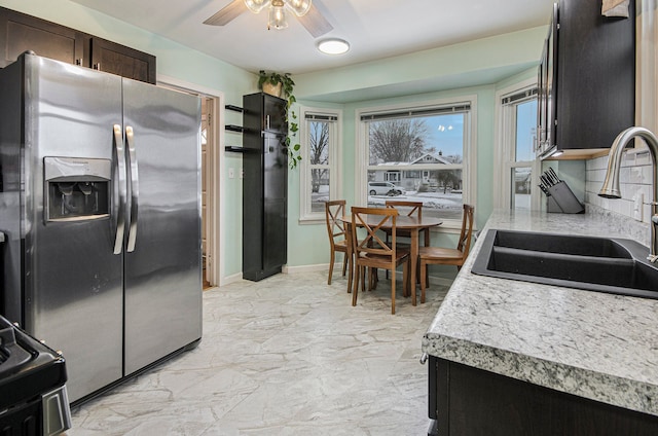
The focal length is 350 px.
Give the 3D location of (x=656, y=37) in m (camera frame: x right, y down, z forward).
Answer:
(1.22, -0.67, 1.31)

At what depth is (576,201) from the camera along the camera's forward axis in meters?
2.91

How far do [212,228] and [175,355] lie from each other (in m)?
1.88

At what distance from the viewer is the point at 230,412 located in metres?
1.79

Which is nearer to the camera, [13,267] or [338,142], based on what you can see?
[13,267]

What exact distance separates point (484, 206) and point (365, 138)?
1.73 metres

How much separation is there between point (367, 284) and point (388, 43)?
2.59 meters

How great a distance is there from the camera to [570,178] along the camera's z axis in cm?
315

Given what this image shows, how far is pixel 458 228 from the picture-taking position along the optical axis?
4.02 meters

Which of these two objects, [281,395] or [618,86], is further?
[281,395]

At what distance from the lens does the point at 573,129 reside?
1.70 m

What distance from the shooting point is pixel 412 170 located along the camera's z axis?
14.5 ft

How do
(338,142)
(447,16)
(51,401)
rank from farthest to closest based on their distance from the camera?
(338,142)
(447,16)
(51,401)

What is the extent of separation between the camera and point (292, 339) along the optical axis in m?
2.63

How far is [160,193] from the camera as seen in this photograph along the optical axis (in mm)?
2104

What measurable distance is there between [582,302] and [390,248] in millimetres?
2671

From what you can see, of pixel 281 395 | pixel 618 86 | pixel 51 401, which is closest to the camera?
pixel 51 401

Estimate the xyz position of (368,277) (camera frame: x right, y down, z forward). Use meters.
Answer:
(0.45, 0.68, 4.01)

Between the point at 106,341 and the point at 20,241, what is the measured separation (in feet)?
2.17

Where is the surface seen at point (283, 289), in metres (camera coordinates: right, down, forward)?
(-0.51, 0.79, 3.89)

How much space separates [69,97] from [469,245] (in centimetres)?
325

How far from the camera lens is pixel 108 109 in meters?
1.84
